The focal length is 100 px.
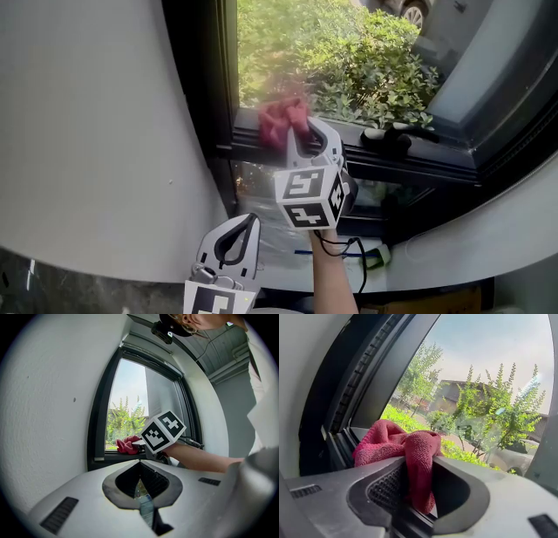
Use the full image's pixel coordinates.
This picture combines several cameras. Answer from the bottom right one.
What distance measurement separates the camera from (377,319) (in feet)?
0.359

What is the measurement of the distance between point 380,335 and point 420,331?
90 millimetres

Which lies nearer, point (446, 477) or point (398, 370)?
point (446, 477)

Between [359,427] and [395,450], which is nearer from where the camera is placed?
[395,450]

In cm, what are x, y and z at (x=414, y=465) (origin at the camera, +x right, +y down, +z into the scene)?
(-0.3, 3.3, 8.7)

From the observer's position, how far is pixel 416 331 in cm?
14.9

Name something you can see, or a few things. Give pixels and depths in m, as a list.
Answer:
- cloth (404, 448): 0.100 m

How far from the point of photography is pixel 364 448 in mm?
110

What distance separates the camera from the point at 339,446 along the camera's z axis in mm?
123

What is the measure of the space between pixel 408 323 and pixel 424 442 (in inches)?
7.51

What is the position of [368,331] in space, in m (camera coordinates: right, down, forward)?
(-0.081, -0.145, 0.114)

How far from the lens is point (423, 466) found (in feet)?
0.282

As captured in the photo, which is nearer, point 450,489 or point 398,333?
point 450,489

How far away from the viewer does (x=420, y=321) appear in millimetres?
138

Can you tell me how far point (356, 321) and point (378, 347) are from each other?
0.202ft

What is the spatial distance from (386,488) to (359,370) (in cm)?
14.3

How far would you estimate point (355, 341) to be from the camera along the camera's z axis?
11.4cm

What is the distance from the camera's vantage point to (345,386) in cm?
11.6
